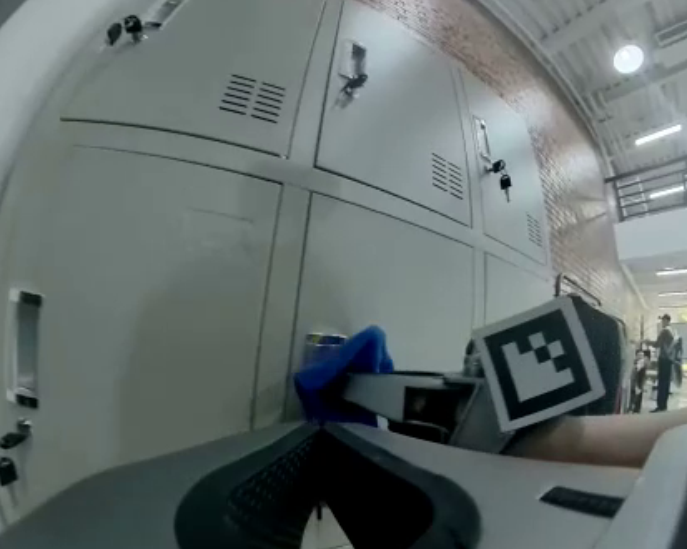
In this image, the depth of the surface at [420, 147] is roughly 34.7 cm.
The surface at [439, 353] is at a depth of 30.6 cm.
Along the camera's viewing axis, the surface at [523, 438] is 11.6 cm out.
The surface at [456, 288] lies at roughly 33.5 cm from the camera.
Between the surface at [308, 311] and the surface at [456, 288], the distance is 21.5 cm.
